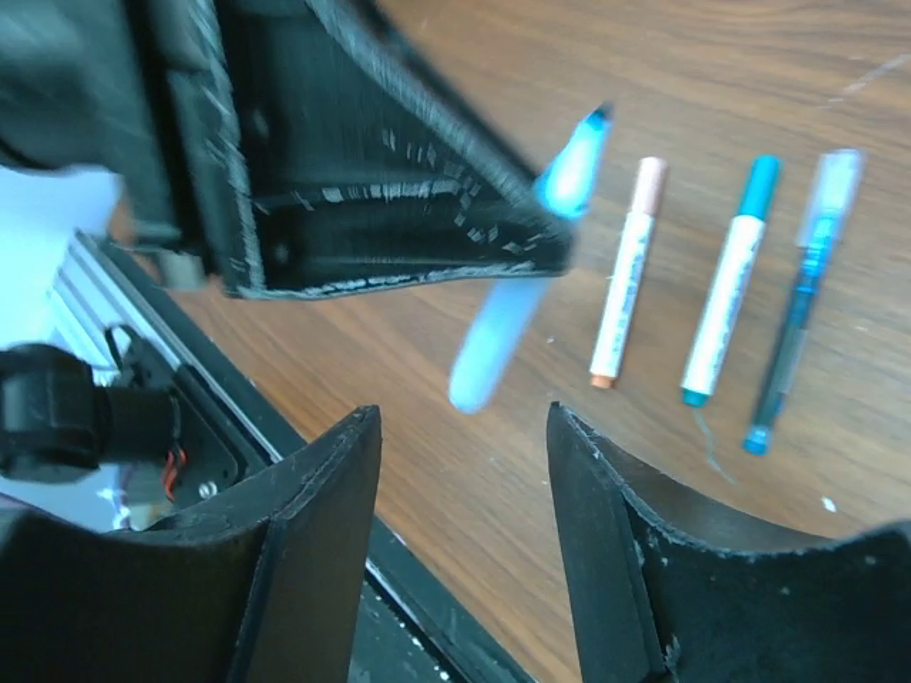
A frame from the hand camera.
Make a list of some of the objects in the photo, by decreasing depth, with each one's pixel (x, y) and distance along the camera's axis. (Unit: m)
- white teal marker: [746, 231]; 0.260 m
- blue transparent pen: [840, 172]; 0.247 m

